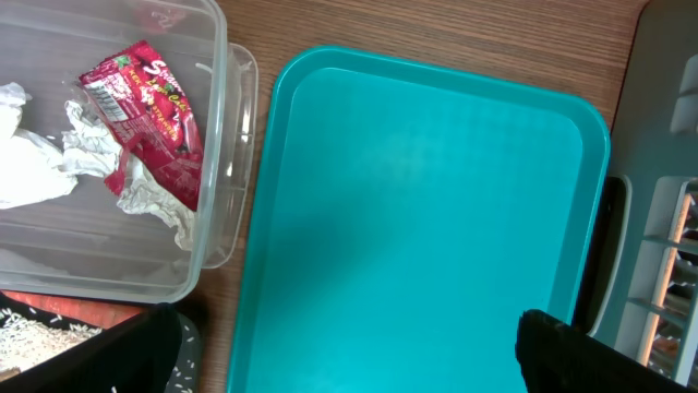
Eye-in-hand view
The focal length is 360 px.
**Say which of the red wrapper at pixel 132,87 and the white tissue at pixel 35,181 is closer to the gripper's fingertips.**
The red wrapper.

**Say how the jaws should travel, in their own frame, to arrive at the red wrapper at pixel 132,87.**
16.8 cm to the left, then 2.9 cm up, then 21.0 cm forward.

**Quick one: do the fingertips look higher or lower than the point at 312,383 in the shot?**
Higher.

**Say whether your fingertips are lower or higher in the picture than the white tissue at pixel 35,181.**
Lower.

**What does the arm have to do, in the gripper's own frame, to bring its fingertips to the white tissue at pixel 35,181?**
24.9 cm to the left, then 3.9 cm down, then 18.4 cm forward.

